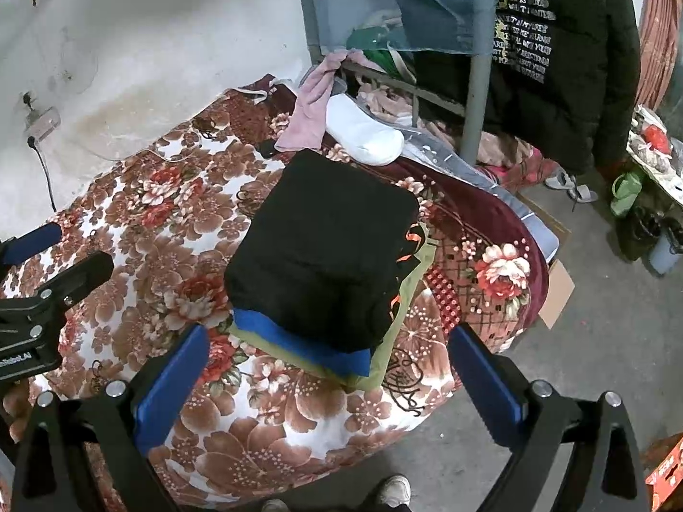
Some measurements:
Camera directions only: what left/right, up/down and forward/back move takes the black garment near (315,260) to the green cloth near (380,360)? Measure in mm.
right 106 millimeters, then down 173 millimeters, then forward 26 millimeters

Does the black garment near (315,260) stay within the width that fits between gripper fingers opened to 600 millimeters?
yes

